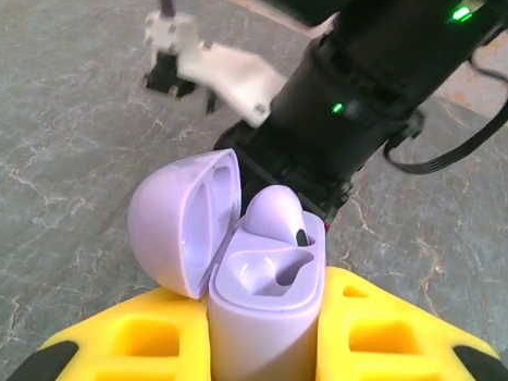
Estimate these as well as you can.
What distance separates the lid at [184, 208] from the camera?
(A) 4 cm (B) 7 cm
(B) 7 cm
Which is nearer to the camera, would you say: the lavender charging case or the seated earbud at [274, 213]?
(A) the seated earbud (B) the lavender charging case
(B) the lavender charging case
